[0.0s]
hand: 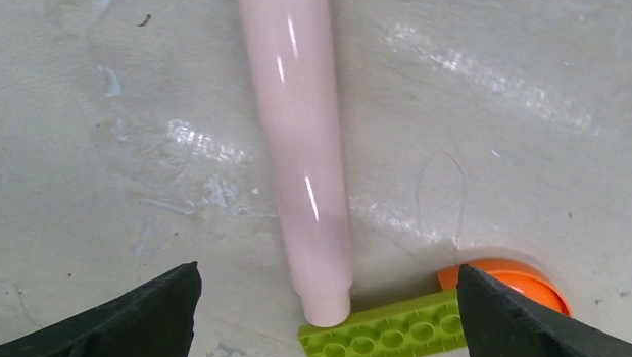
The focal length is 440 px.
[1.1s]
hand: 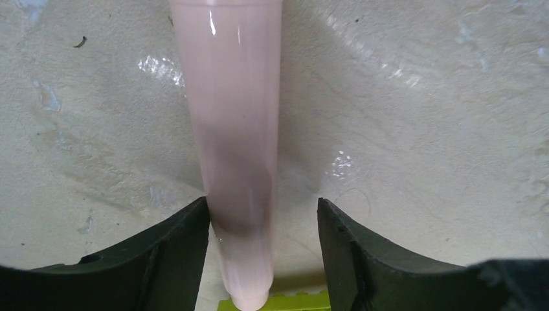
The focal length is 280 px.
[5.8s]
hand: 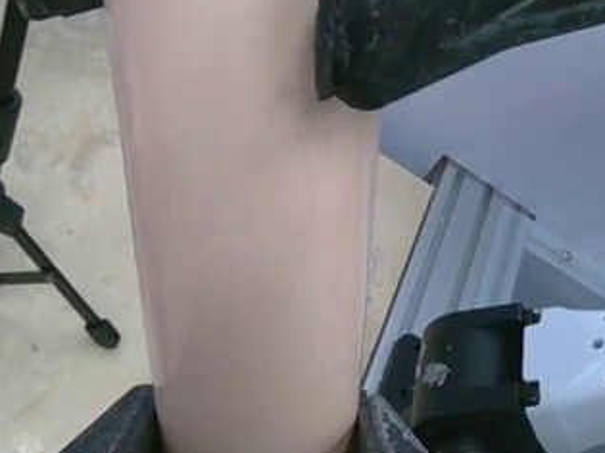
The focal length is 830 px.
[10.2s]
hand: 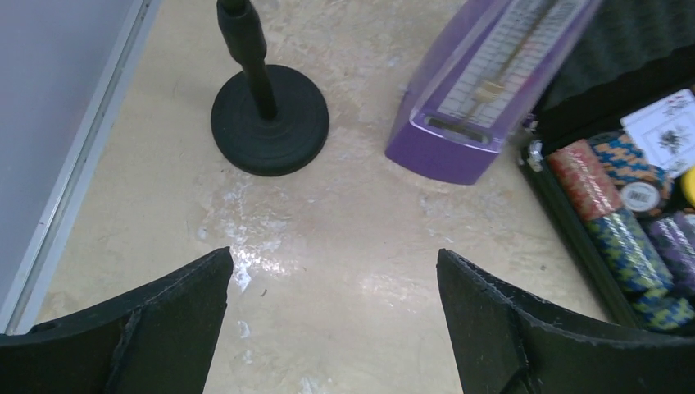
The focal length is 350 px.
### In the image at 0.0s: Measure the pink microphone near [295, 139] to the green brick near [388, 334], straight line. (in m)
0.115 meters

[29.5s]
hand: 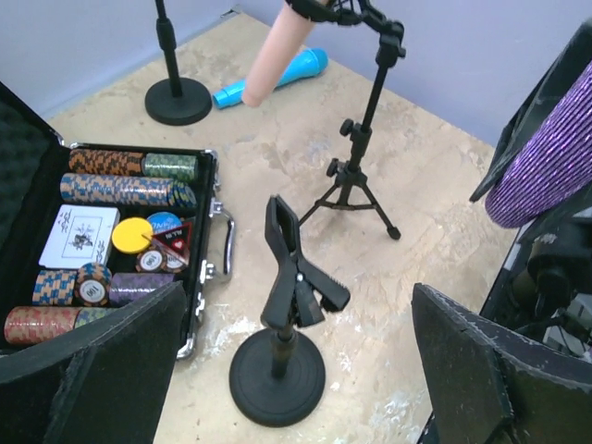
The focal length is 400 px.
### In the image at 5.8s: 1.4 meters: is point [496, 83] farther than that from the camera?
nope

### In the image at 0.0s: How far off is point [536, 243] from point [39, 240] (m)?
0.268 meters

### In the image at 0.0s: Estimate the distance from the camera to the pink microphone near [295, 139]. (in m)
0.185 meters

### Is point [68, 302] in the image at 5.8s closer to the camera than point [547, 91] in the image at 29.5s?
nope

